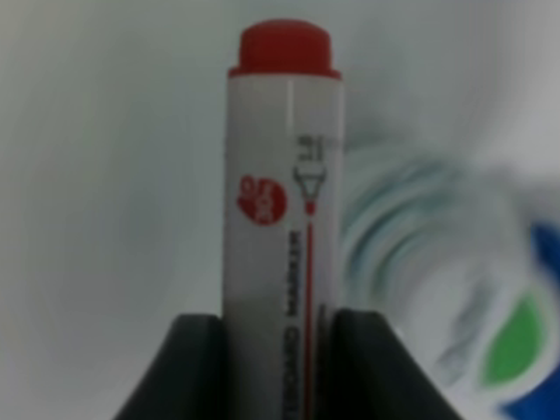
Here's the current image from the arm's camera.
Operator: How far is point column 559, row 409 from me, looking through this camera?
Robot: ~31.3 cm
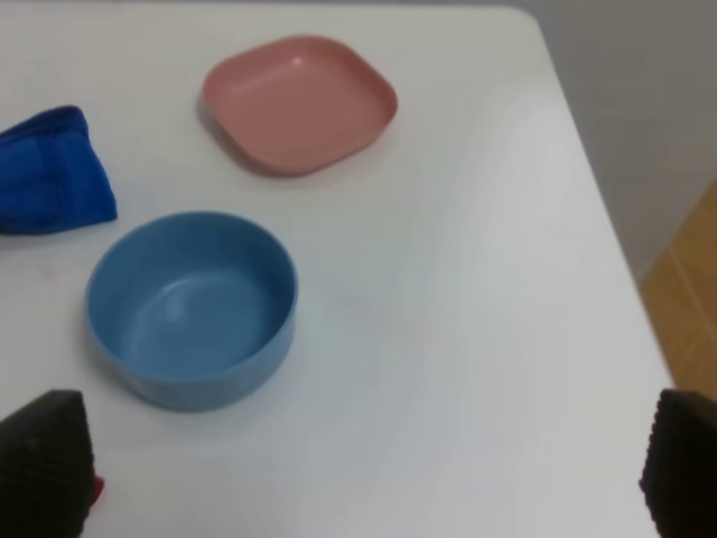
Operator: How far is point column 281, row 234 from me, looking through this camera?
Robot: ~46.4 cm
